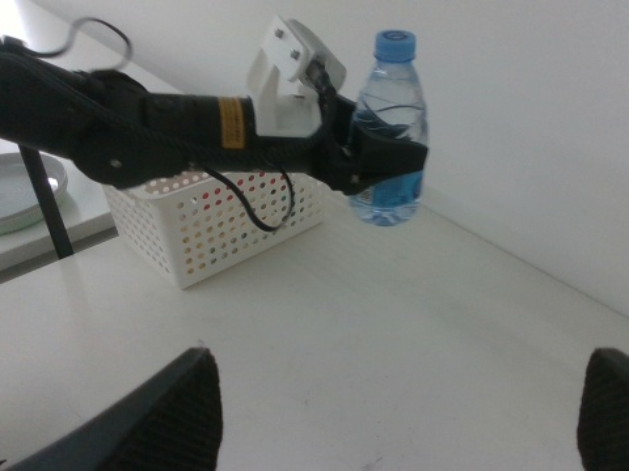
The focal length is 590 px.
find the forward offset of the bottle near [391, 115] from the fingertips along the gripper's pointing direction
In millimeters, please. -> ~345 millimeters
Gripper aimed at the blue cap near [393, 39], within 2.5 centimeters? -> no
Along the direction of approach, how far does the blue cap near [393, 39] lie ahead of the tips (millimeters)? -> ~352 millimeters
